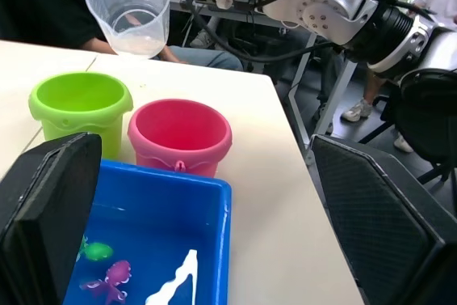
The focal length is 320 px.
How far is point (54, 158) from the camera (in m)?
0.072
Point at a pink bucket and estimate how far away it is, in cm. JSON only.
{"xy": [203, 133], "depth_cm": 37.3}
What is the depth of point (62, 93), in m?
0.385
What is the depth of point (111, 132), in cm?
35.5
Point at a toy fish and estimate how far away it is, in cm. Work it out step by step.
Pixel: (119, 275)
Opposite edges: (105, 277), (122, 302)
Size in the image = √((122 − 105)² + (302 − 277)²) = 30 px
Physical size ≈ 2.3 cm
Depth = focal length × physical size ÷ size in the image = 320 × 2.3 ÷ 30 = 24.5 cm
